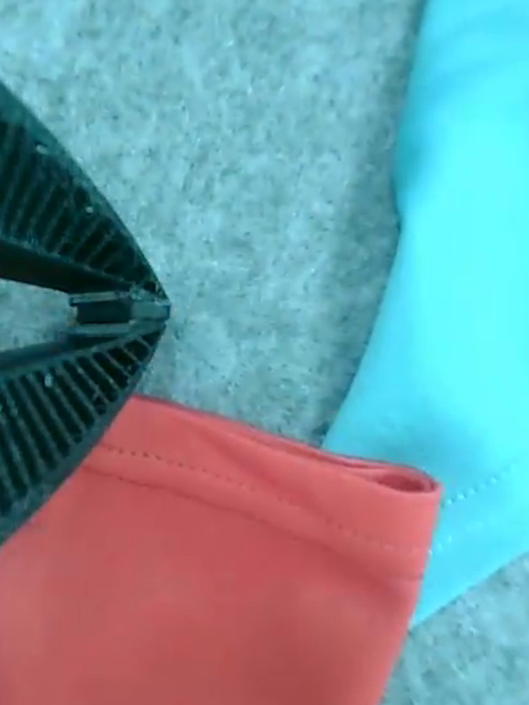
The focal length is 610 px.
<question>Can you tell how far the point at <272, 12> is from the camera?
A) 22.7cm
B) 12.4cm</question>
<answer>B</answer>
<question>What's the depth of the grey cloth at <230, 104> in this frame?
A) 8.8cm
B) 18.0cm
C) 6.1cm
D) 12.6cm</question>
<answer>D</answer>
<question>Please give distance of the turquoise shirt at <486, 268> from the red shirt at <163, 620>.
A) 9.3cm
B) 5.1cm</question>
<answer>A</answer>
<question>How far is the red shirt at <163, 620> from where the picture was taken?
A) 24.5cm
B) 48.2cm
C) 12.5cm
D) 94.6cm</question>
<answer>C</answer>
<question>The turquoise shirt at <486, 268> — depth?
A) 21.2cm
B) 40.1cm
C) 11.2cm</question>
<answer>C</answer>
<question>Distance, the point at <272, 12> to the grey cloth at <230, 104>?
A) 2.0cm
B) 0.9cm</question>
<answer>A</answer>
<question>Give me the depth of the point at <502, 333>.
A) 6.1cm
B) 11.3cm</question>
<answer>B</answer>
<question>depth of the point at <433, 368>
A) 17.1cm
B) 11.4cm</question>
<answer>B</answer>
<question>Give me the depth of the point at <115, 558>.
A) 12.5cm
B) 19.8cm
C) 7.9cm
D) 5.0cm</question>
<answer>A</answer>
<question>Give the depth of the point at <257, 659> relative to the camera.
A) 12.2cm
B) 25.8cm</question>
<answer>A</answer>
